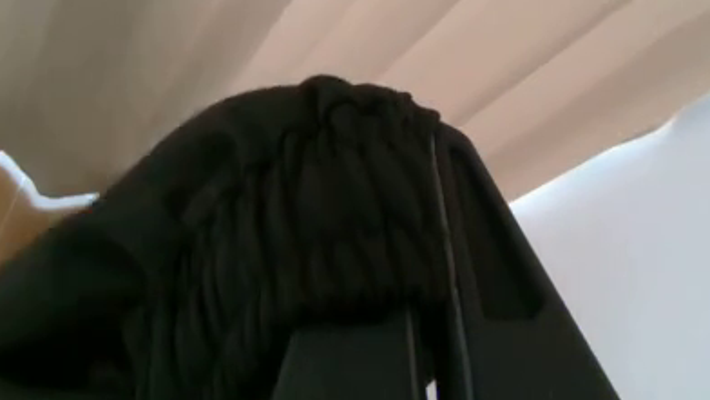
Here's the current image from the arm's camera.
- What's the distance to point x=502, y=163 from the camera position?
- 105.9 centimetres
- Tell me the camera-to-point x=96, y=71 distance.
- 92.1 centimetres
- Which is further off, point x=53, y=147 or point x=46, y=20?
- Point x=53, y=147
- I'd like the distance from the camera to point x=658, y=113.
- 89.4 centimetres
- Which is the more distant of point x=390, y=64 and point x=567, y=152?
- Point x=567, y=152
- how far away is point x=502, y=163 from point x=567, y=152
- 11.5 centimetres
